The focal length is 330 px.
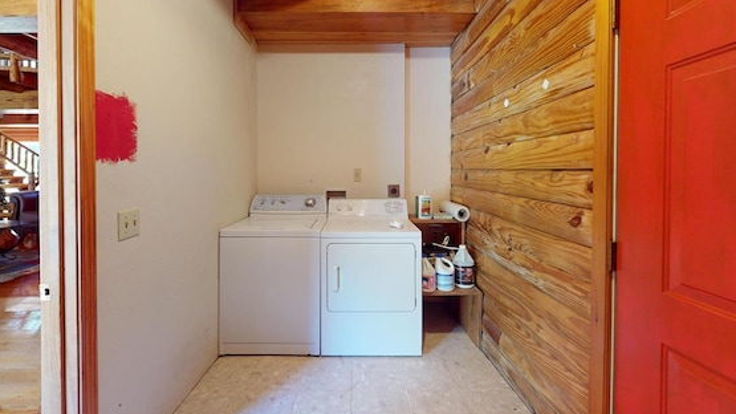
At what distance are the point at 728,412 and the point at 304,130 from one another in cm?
277

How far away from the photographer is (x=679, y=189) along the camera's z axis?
36.6 inches

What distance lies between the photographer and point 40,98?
3.20 ft

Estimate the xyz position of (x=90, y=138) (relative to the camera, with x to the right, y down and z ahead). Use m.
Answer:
(-0.92, -0.22, 1.04)

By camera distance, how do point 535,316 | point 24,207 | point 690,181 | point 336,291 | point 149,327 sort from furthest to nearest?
point 24,207
point 336,291
point 535,316
point 149,327
point 690,181

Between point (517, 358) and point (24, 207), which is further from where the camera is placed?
point (24, 207)

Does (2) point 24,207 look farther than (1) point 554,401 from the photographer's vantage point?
Yes

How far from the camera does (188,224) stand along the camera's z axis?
1658 mm

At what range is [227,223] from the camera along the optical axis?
2.17 meters

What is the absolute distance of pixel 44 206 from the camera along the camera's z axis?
0.99 m

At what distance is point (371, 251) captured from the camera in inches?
80.9

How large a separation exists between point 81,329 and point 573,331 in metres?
1.76

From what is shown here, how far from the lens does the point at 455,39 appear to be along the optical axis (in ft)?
9.14

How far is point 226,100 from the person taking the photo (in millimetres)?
2143

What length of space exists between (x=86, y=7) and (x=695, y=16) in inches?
69.0

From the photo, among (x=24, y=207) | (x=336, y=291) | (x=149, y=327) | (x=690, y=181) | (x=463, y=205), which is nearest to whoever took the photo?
(x=690, y=181)

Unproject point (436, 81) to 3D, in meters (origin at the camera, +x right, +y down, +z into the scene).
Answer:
(0.60, -1.11, 2.96)

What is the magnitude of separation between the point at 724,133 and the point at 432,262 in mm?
1811

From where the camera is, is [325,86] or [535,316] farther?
[325,86]

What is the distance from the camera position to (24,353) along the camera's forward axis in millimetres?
2001

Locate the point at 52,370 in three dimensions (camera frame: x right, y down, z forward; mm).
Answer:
(-1006, 522, 977)

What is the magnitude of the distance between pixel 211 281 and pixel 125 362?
0.75m

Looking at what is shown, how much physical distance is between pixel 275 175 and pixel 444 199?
5.04 ft
